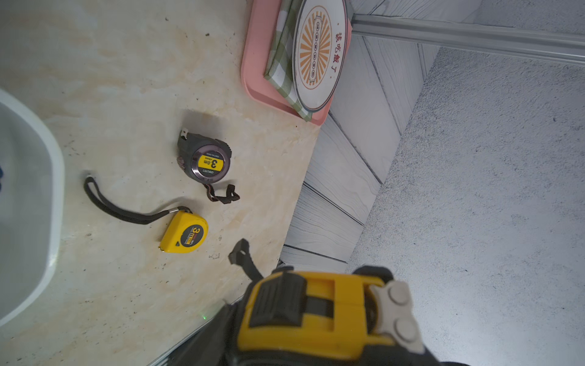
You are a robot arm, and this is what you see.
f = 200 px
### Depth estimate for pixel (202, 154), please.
25.9 cm.

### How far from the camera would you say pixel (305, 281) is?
7.3 cm.

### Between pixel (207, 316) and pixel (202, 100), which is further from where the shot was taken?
Pixel (207, 316).

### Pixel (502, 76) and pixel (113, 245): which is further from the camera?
Pixel (502, 76).

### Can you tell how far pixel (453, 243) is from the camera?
49.9 cm.

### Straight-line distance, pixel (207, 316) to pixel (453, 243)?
61.6 cm.

